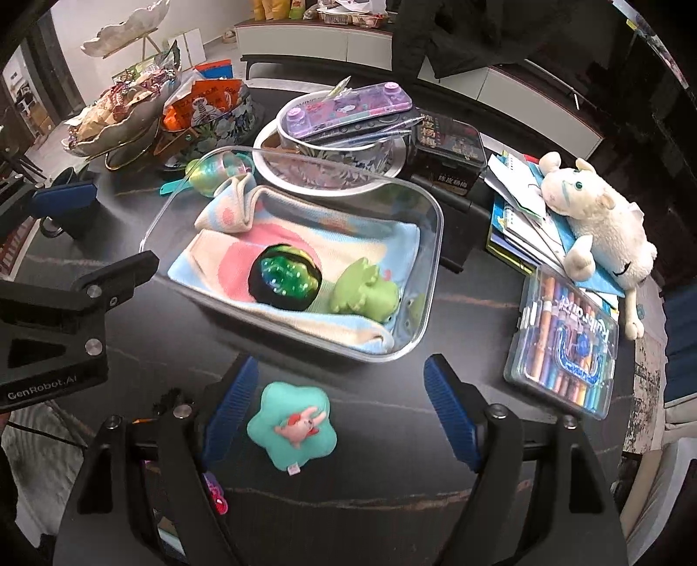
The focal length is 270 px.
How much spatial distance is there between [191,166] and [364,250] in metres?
0.239

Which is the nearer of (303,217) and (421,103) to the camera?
(303,217)

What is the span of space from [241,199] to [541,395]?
39.3cm

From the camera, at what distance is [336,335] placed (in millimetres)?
199

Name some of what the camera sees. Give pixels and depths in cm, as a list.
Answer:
- container (436, 218): 20.8 cm
- teal star plush (292, 429): 18.6 cm

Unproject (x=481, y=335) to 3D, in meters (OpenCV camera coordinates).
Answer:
(0.154, 0.056, 0.263)

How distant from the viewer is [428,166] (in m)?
0.301

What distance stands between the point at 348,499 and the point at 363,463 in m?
0.042

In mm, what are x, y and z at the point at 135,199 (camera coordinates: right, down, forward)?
(-329, -136, 318)

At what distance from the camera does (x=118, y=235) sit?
0.958 feet

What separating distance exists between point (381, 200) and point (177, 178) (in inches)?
12.19

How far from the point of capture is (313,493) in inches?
7.70

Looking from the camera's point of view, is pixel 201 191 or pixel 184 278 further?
pixel 201 191

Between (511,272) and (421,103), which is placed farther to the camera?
(421,103)

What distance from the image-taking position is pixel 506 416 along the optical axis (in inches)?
2.55

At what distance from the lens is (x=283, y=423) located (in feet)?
0.633

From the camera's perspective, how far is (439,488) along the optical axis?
19.8 centimetres

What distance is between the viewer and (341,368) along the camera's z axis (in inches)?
9.68
